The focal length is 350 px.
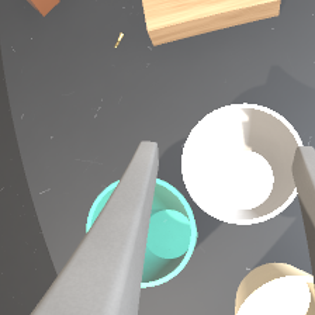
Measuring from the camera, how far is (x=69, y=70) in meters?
0.378

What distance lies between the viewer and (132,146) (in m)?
0.340

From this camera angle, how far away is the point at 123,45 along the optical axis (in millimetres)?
371

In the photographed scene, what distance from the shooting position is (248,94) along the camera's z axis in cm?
32.6

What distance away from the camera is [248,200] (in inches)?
11.82

